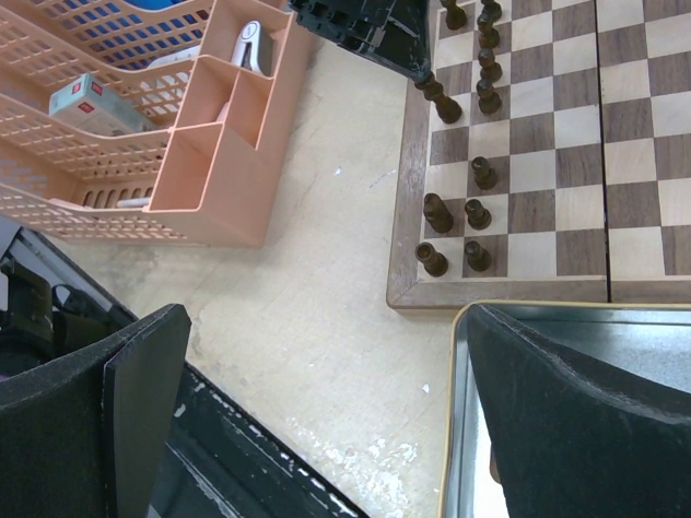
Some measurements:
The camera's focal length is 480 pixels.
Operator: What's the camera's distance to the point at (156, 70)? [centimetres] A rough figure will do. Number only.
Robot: 48
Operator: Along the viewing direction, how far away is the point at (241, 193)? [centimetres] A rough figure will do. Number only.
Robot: 42
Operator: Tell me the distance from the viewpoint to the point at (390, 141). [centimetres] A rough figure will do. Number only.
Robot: 43
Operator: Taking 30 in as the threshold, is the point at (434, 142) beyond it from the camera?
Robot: no
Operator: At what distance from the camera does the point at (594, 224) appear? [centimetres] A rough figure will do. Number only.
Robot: 30
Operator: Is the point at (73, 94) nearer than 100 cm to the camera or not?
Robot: yes
